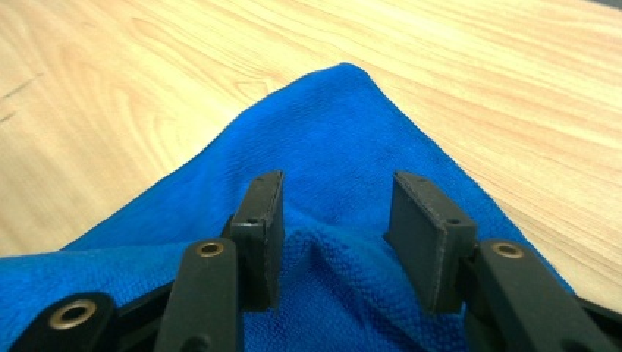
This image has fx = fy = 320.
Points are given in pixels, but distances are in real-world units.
As the crow flies, the spot at pixel (128, 66) to the spot at pixel (341, 148) is 17.2 cm.
Of the two, the spot at pixel (437, 34) and the spot at pixel (336, 326), the one nearest the camera is the spot at pixel (336, 326).
Depth-wise, the spot at pixel (128, 66) exceeds the spot at pixel (433, 280) by 15.5 cm.
In terms of distance to the camera, between the spot at pixel (322, 63) and the spot at pixel (341, 148) the larger belongs to the spot at pixel (322, 63).
From where the picture was taken, the spot at pixel (137, 90) is about 22.0 cm away.
In the real scene, the spot at pixel (437, 34) and the spot at pixel (322, 63) are separated by 8.1 cm, point to point.
